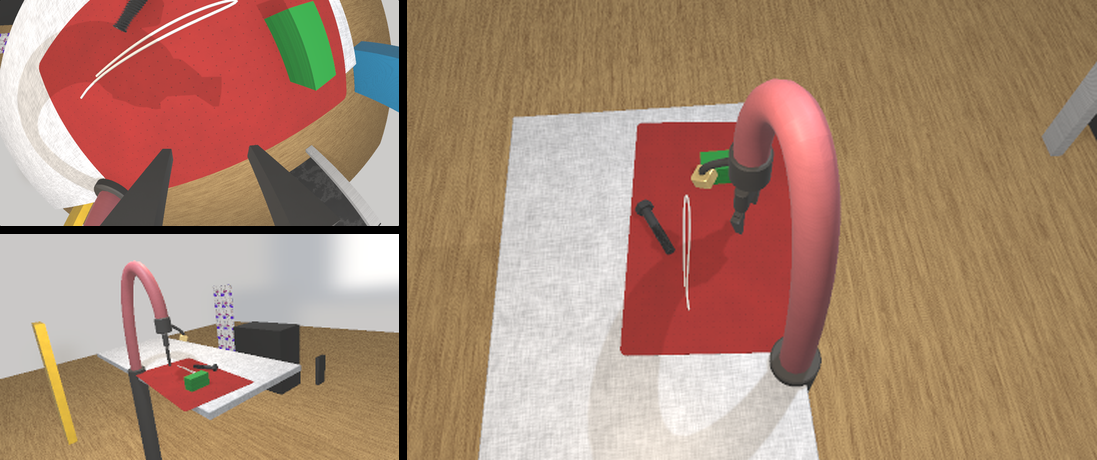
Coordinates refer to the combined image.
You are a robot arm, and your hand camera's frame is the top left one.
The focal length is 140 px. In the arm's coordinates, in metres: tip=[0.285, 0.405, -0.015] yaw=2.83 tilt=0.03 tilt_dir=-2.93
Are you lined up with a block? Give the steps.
Block: pixel (303, 45)
Spot straight below the gripper: (203, 116)
Gap right in the image ≈ 0.098 m
Gap up in the image ≈ 0.095 m
Image right, in the arm's axes = (cos(yaw), sin(yaw)) = (cos(2.83), sin(2.83)) = (-0.952, 0.307)
Image up, in the arm's axes = (-sin(yaw), cos(yaw)) = (-0.307, -0.952)
Move = gap right * image right + gap up * image up = 0.098 * (-0.952, 0.307) + 0.095 * (-0.307, -0.952) = (-0.122, -0.060) m
New position = tip + move = (0.285, 0.405) + (-0.122, -0.060) = (0.163, 0.345) m
Distance to move = sqrt((-0.122)^2 + (-0.060)^2) = 0.136 m
Lined up (within 0.02 m)? 0.136 >= 0.02, so no
